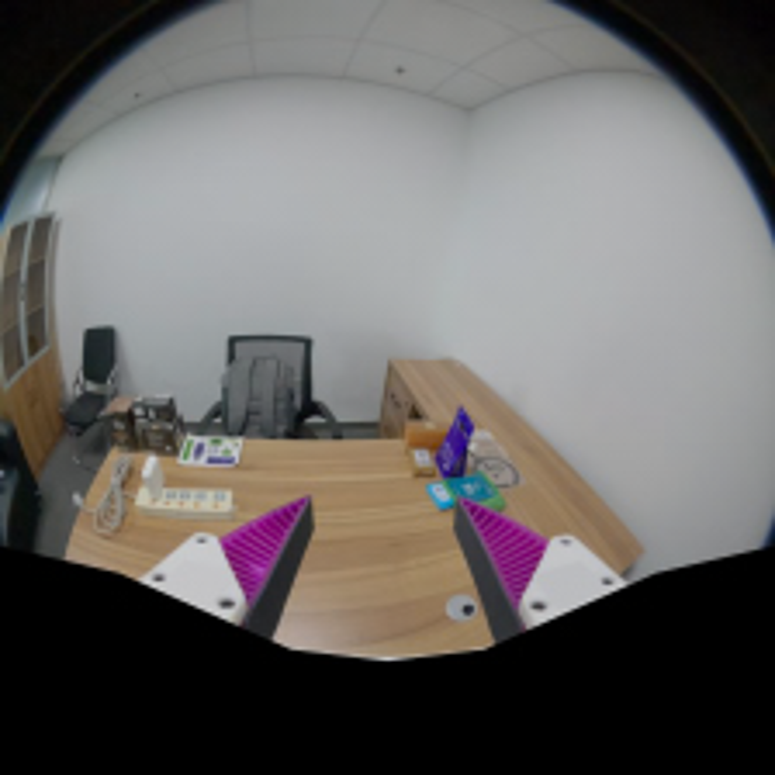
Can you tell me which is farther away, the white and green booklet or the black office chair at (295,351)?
the black office chair
